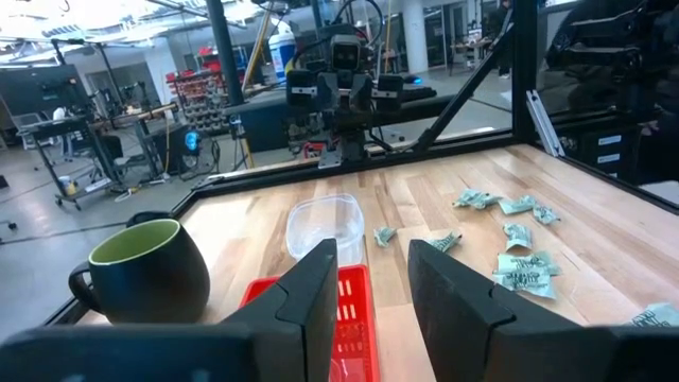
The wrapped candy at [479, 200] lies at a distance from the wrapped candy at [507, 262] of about 11.2 centimetres.
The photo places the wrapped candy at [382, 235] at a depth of 37.4 centimetres.
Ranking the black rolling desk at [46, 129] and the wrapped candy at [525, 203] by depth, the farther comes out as the black rolling desk.
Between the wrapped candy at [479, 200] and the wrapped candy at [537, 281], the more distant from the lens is the wrapped candy at [479, 200].
